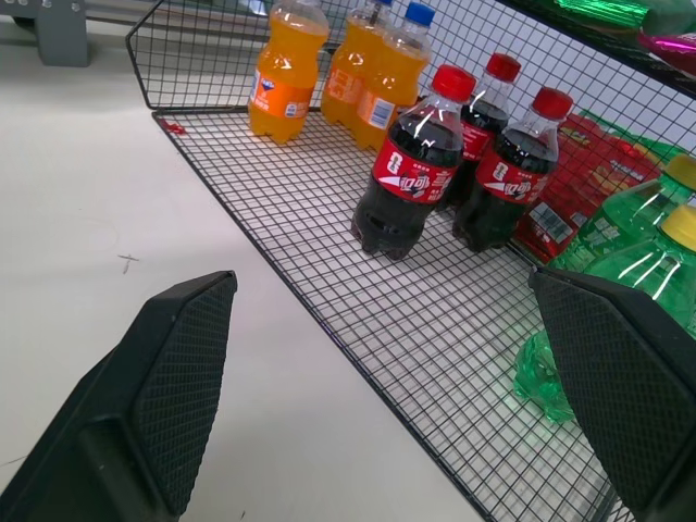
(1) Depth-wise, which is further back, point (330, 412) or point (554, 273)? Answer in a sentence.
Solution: I'd go with point (330, 412).
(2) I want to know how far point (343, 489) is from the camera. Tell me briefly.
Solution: Roughly 22.4 centimeters from the viewpoint.
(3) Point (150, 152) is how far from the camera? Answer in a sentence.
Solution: The depth is 37.9 centimeters.
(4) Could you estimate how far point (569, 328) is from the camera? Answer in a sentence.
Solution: That's 8.7 centimeters.
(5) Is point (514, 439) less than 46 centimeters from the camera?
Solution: Yes.
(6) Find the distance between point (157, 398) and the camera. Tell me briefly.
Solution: Depth: 6.2 centimeters.
